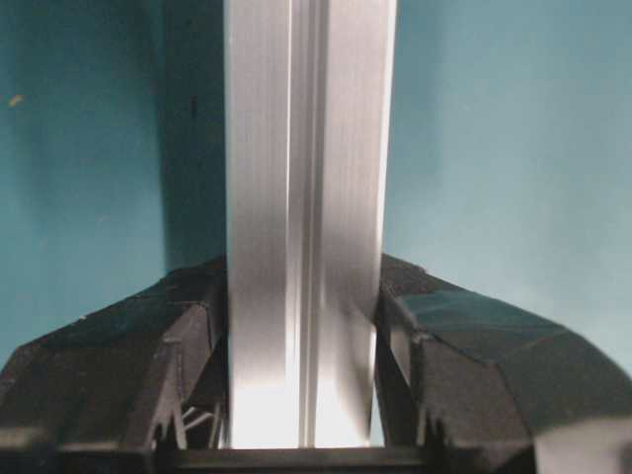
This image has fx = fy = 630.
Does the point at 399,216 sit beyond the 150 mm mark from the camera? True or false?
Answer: True
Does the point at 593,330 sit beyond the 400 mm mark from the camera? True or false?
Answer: False
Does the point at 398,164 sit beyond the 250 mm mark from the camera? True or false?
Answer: False
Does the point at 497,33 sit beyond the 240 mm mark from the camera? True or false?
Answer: False
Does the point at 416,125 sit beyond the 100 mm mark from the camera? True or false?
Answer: True
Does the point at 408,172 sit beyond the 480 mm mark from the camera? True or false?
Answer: False
